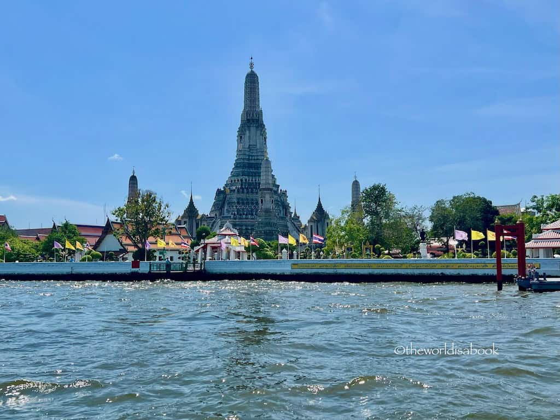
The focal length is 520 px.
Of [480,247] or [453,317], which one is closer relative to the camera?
[453,317]

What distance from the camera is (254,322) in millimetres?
18375

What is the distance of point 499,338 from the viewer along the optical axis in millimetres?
14742

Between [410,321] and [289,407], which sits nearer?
[289,407]

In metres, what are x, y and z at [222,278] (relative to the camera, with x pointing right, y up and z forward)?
(-5.11, -6.03, 45.91)

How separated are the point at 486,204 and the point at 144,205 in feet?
162

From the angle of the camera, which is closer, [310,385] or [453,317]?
[310,385]

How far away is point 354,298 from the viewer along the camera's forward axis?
2666 cm

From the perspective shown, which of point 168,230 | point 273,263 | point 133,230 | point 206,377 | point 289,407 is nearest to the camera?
point 289,407

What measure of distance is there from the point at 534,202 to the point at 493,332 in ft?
166

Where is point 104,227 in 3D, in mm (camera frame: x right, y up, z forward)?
(-25615, -2598, 75812)

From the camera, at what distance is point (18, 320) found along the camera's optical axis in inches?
814

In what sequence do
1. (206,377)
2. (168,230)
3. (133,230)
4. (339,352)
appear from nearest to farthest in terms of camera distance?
(206,377)
(339,352)
(133,230)
(168,230)

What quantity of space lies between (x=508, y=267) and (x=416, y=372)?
29012mm

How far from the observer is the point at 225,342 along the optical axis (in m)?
14.9

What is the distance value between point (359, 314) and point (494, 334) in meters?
5.87

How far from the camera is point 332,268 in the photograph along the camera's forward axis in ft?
141

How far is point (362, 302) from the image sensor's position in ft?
81.3

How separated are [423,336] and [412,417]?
22.7 feet

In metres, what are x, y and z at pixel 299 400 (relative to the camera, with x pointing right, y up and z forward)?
(0.37, -3.53, 9.62)

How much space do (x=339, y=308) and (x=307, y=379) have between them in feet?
37.9

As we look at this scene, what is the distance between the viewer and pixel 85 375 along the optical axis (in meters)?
11.4

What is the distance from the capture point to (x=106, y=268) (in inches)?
1897
